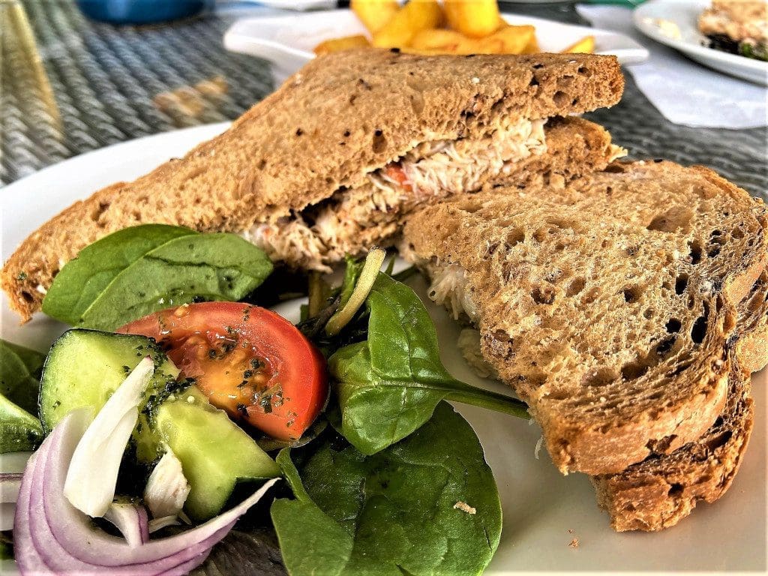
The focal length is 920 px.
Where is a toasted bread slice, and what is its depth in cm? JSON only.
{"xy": [681, 469], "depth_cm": 20.5}
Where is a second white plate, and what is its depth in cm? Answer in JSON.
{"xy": [344, 22], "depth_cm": 42.3}
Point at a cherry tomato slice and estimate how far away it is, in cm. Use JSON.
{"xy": [244, 361], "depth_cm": 22.1}
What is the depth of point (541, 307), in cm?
22.9
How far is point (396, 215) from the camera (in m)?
0.282
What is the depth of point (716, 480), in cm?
20.2
